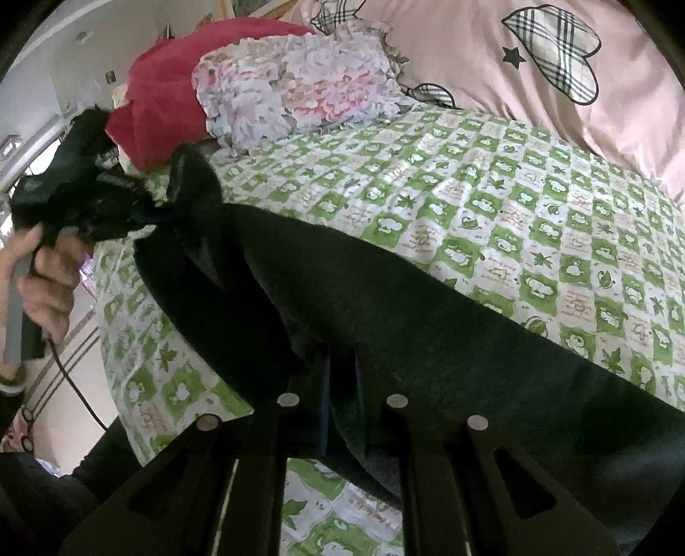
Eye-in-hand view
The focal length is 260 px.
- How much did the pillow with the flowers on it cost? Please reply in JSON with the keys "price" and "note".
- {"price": null, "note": "The photo can't show what the pillow cost."}
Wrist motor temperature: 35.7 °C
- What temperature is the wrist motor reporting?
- 35.7 °C
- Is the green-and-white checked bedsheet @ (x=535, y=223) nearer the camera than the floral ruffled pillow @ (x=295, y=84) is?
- Yes
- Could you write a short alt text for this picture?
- A hand holds a black gripper device near a piece of dark fabric spread over a bed.
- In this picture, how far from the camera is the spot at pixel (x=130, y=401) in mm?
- I'd say 167 millimetres.
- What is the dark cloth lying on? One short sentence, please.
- It is lying on a bed with a patterned sheet.
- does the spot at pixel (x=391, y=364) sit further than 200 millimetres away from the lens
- No
